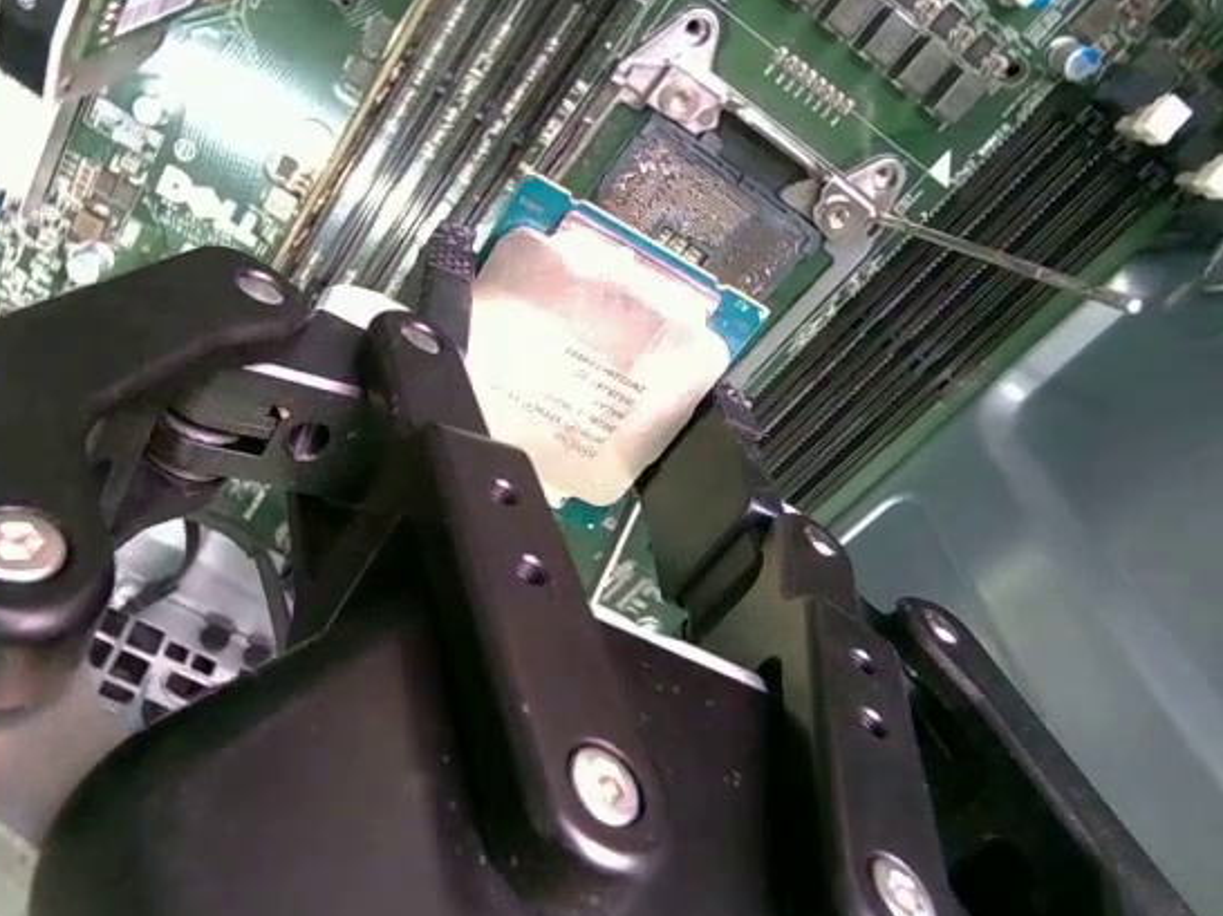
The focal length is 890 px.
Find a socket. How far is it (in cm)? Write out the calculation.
Pixel: (697, 191)
Endpoints: (620, 154), (797, 265)
Size in the image = √((797 - 620)² + (265 - 154)²) = 209 px
Actual size ≈ 5.1 cm
Distance = focal length · actual size / size in the image = 890 · 5.1 / 209 = 21.7 cm
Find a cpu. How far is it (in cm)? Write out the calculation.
Pixel: (626, 393)
Endpoints: (474, 293), (687, 421)
Size in the image = √((687 - 474)² + (421 - 293)²) = 249 px
Actual size ≈ 4.2 cm
Distance = focal length · actual size / size in the image = 890 · 4.2 / 249 = 15.0 cm
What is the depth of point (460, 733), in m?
0.068
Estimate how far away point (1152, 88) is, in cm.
17.6
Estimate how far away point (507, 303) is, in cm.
13.7
